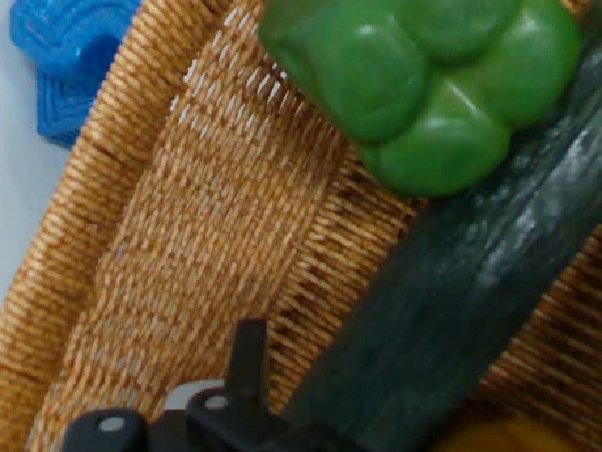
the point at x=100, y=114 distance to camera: 0.200 m
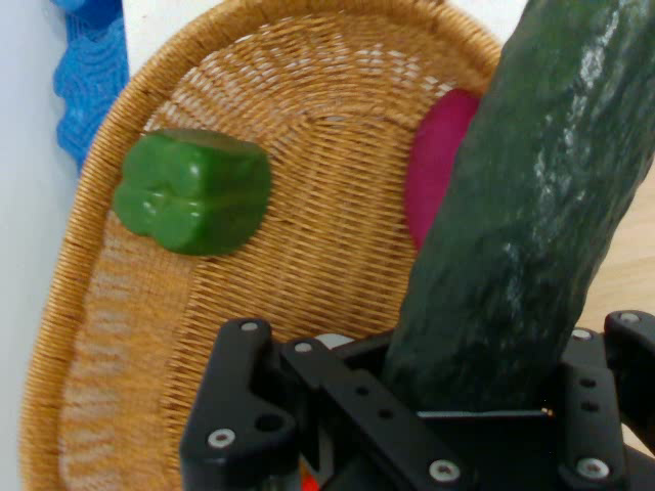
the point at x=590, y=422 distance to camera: 0.107 m
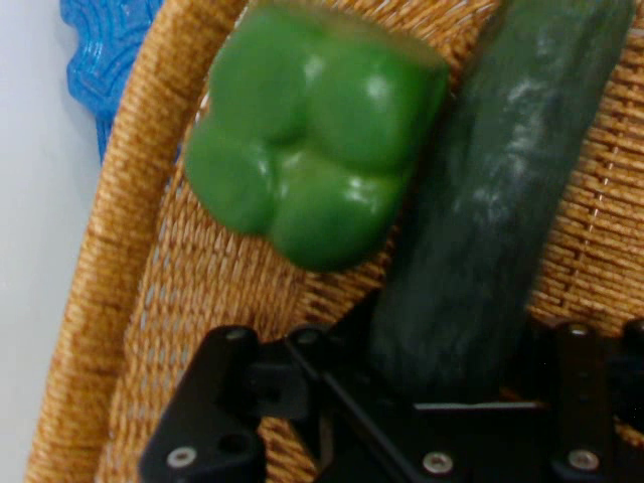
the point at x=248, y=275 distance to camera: 0.183 m
